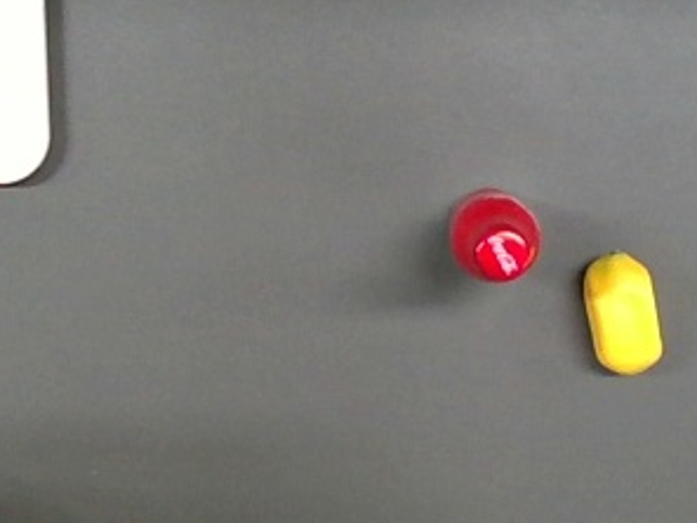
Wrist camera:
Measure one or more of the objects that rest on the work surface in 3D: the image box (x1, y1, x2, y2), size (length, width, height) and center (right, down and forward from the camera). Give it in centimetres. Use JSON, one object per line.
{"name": "red round object", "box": [450, 188, 542, 283], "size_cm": [4.4, 4.2, 18.3], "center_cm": [8.4, -2.2, 54.0]}
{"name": "yellow block", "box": [584, 252, 664, 375], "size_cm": [8.0, 4.4, 5.0], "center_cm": [18.2, 3.4, 60.4]}

